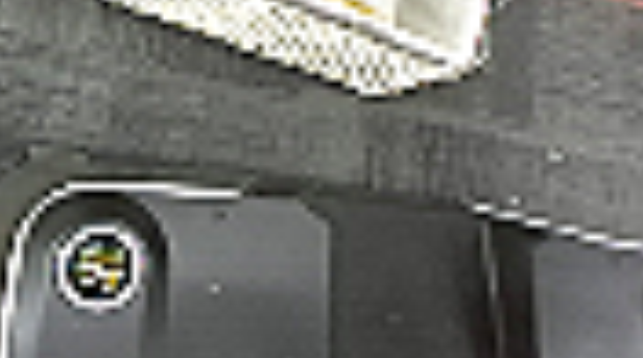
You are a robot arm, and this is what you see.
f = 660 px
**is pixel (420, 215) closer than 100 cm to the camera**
yes

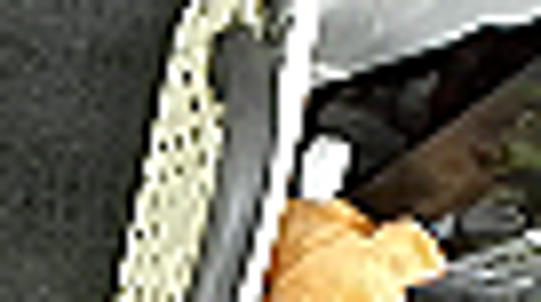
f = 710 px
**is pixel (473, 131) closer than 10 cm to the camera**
no

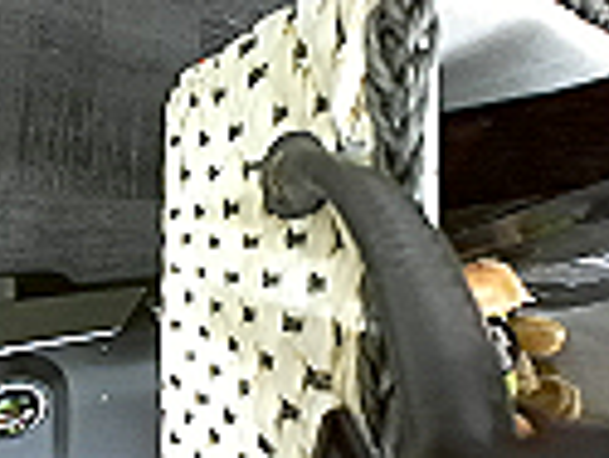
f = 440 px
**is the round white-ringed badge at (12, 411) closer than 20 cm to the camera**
no

